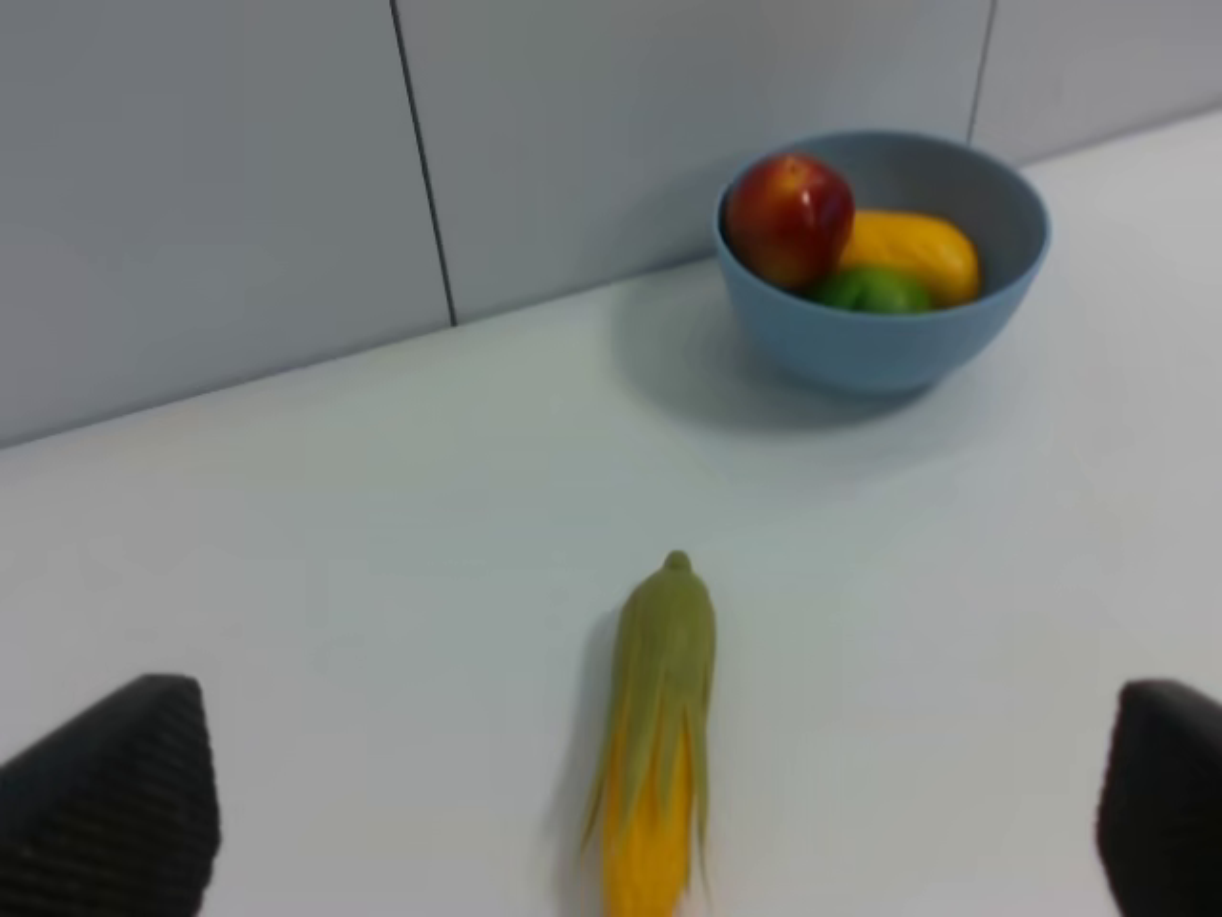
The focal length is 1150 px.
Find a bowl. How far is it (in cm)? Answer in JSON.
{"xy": [846, 352], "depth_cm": 64.4}
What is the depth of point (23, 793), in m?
0.093
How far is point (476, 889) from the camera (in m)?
0.524
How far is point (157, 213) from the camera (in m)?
0.660
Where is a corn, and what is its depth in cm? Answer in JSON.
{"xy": [652, 782], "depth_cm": 50.1}
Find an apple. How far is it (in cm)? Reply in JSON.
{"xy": [791, 209], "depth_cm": 65.7}
